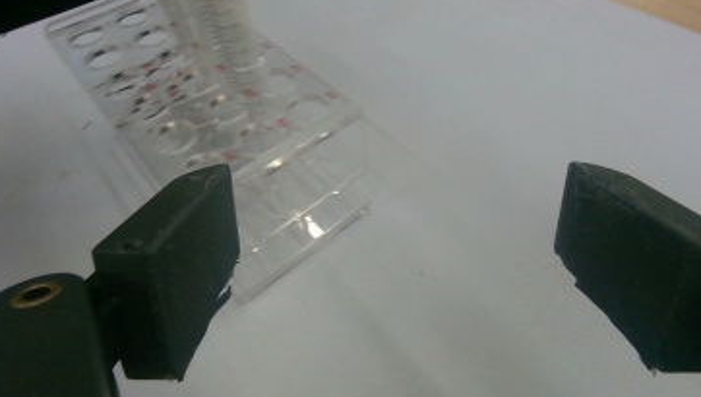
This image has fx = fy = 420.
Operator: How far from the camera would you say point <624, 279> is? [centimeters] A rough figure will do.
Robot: 8 cm
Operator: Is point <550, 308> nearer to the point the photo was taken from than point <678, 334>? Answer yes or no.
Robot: no
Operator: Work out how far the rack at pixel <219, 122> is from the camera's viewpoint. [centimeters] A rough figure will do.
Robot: 17 cm
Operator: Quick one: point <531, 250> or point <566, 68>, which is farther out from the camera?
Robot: point <566, 68>
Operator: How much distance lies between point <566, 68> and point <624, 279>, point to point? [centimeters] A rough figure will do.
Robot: 25 cm
